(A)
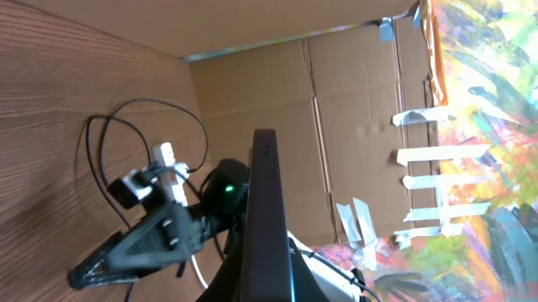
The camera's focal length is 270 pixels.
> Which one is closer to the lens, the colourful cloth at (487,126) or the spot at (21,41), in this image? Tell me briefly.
The spot at (21,41), I think.
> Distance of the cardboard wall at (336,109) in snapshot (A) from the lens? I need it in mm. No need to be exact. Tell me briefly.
About 1004 millimeters.
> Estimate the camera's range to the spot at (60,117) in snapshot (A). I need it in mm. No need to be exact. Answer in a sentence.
I'd estimate 417 millimeters.
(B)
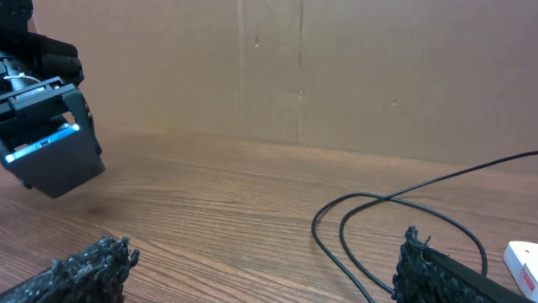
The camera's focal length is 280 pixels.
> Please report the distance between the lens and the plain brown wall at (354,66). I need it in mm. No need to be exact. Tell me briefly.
Approximately 558 millimeters.
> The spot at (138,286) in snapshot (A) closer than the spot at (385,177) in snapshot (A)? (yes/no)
yes
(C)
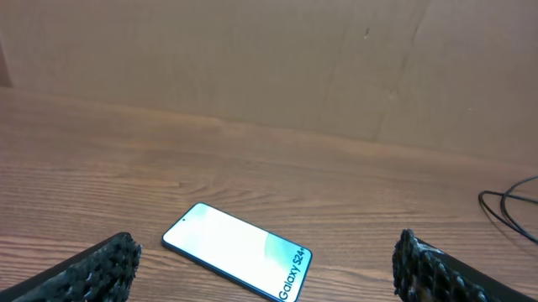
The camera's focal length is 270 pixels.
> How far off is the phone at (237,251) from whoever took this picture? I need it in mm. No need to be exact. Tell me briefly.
Close to 296 millimeters.
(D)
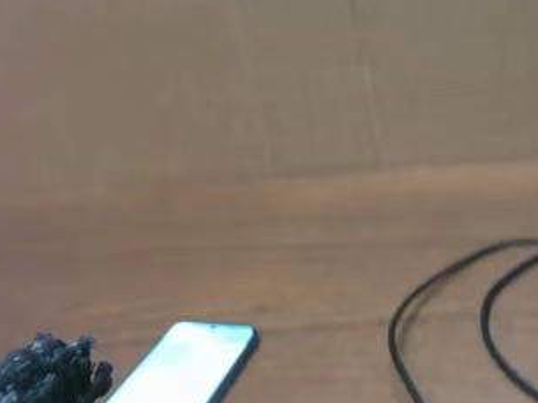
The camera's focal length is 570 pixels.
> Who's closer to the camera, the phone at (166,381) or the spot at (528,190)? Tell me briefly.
The phone at (166,381), by the look of it.
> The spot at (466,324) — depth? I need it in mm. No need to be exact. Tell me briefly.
Estimated at 386 millimeters.
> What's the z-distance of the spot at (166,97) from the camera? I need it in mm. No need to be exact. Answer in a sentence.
I'd estimate 733 millimeters.
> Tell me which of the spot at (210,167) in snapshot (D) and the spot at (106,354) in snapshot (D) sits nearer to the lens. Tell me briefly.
Should be the spot at (106,354) in snapshot (D).
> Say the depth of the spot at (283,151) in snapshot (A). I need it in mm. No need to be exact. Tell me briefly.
Looks like 1056 millimeters.
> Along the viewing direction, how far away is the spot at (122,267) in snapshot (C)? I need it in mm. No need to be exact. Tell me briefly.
87 millimeters or so.
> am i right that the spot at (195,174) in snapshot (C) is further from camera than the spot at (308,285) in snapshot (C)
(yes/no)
yes
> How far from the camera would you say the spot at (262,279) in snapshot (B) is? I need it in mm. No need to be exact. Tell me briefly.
Roughly 316 millimeters.
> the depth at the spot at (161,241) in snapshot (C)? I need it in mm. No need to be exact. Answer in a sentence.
The spot at (161,241) in snapshot (C) sits about 301 millimeters away.
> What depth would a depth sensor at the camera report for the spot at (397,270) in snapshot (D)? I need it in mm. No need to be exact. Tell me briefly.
Somewhere near 467 millimeters.
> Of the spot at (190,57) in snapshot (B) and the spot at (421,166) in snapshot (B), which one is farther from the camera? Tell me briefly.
the spot at (190,57) in snapshot (B)
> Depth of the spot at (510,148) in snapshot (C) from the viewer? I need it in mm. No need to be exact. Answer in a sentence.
I'd say 683 millimeters.
